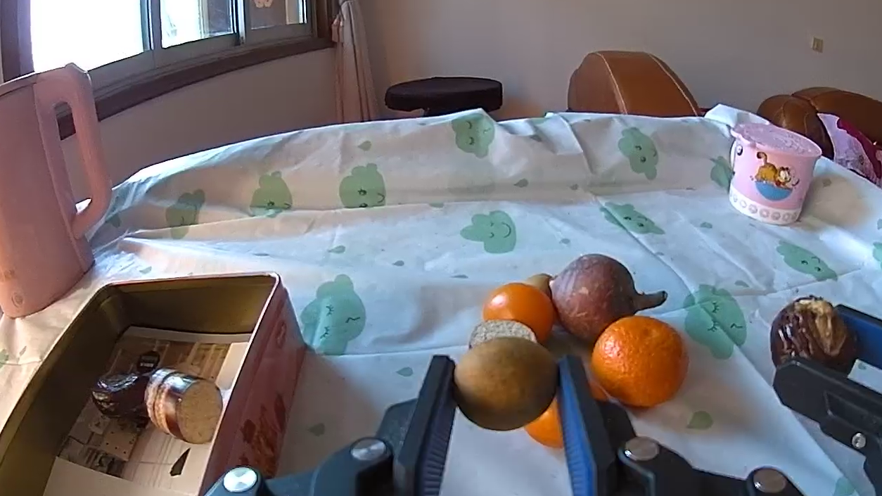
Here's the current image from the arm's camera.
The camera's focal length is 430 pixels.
Input: Suppose the image were accidentally flipped horizontally. Would the round brown-green fruit at [508, 376] then show up to the left or right of the dark fruit at [808, 329]?
Output: right
Input: Which way do you tap the round brown-green fruit at [508, 376], right or left in this view, to open the gap between it and the pink cup?
Output: left
Input: Should a centred tool travel away from or towards the left side of the frame to grab the dark fruit at [808, 329]?
Output: away from
Input: If you guide a person sharing the camera's view toward the pink cup by clock directions, with 12 straight ahead, is it closer to 3 o'clock or 9 o'clock?
Output: 3 o'clock
Input: Is `depth(the pink cup) - depth(the dark fruit at [808, 329])` negative or positive?
Output: positive
